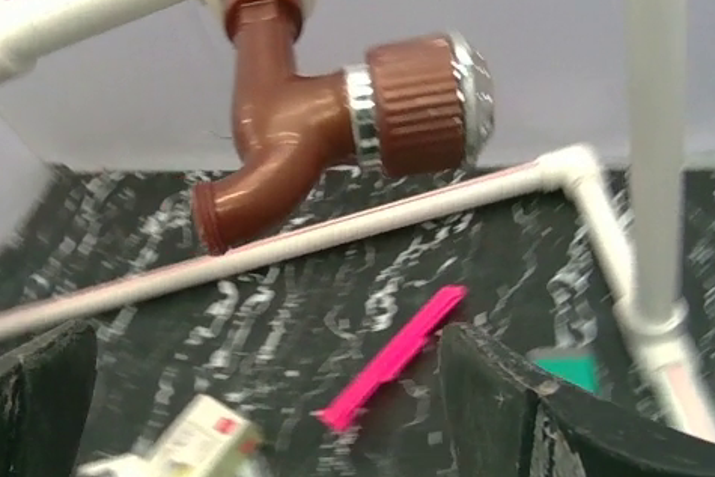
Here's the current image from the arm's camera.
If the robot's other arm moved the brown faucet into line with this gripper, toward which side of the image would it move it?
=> left
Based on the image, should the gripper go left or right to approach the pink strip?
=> right
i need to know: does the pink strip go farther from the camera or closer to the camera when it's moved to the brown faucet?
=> closer
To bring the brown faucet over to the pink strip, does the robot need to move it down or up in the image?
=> down
